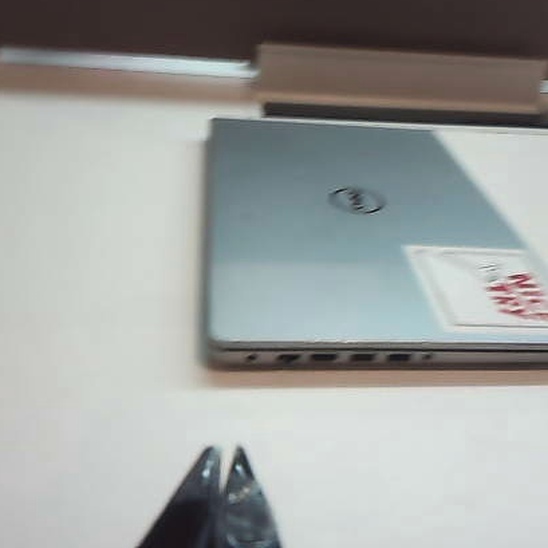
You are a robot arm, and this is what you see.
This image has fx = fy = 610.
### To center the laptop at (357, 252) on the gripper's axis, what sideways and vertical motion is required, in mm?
56 mm right and 131 mm down

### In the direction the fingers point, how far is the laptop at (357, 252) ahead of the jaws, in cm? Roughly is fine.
28 cm

